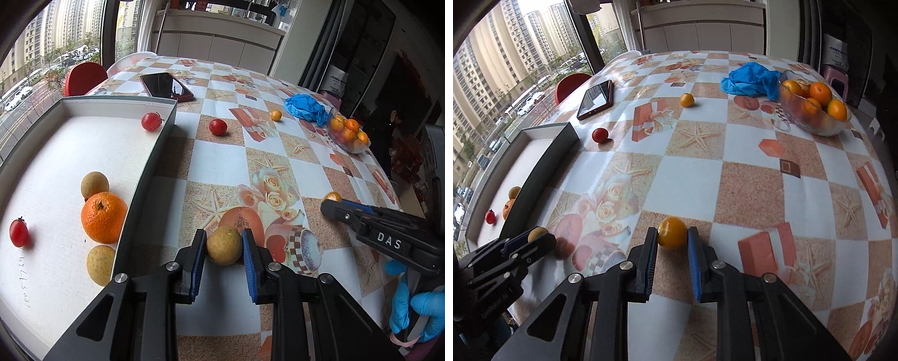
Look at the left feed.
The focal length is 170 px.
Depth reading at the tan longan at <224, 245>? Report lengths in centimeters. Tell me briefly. It's about 10.1 cm away.
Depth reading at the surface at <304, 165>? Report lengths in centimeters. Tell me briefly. It's about 21.9 cm away.
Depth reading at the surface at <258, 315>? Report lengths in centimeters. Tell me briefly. It's about 9.9 cm away.
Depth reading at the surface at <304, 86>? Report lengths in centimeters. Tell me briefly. It's about 127.4 cm away.
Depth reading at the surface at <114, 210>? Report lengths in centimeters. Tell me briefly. It's about 9.2 cm away.
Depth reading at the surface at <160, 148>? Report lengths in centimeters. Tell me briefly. It's about 15.2 cm away.
